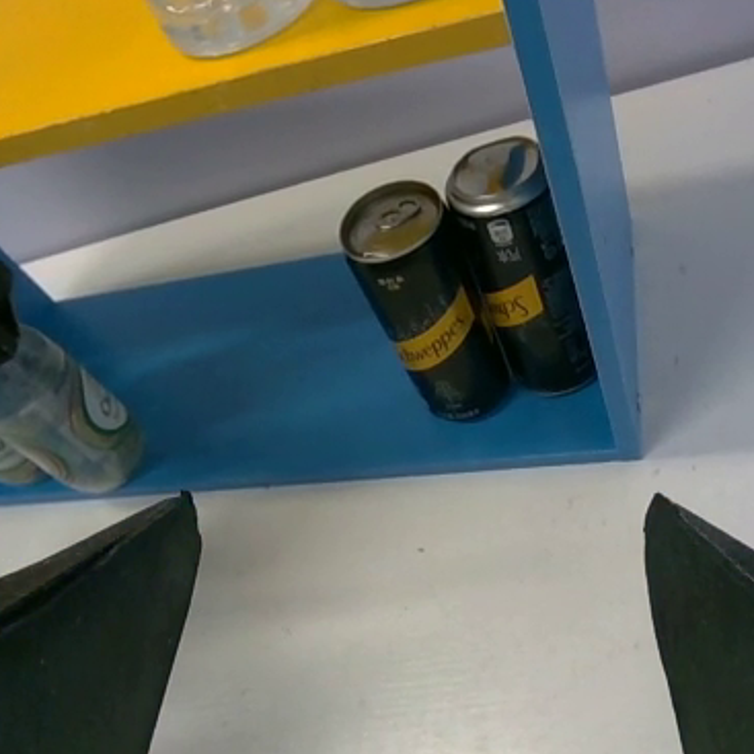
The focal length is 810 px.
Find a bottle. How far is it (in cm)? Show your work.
Location: (40, 399)
Opposite edges: (27, 455), (93, 379)
Size in the image = √((93 - 27)² + (455 - 379)²) = 101 px
True size ≈ 6.2 cm
Distance = focal length × true size / size in the image = 810 × 6.2 / 101 = 49.7 cm
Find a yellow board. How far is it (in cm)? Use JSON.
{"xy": [15, 54], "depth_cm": 33.5}
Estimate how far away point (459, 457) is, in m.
0.478
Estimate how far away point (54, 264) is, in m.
0.744
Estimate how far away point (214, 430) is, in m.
0.552
